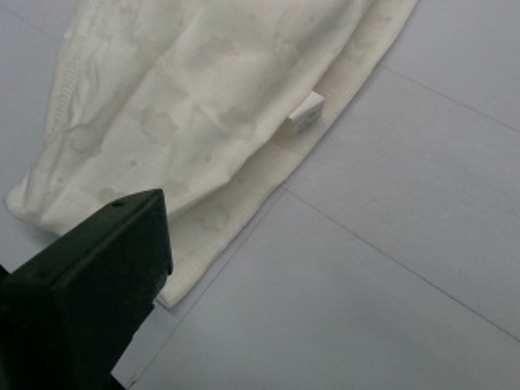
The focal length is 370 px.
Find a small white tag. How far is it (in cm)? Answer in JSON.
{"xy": [308, 110], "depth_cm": 17.8}
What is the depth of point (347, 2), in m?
0.191
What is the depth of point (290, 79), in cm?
17.7
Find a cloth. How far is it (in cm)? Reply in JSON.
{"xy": [203, 98], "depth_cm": 16.7}
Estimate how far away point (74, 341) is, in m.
0.059
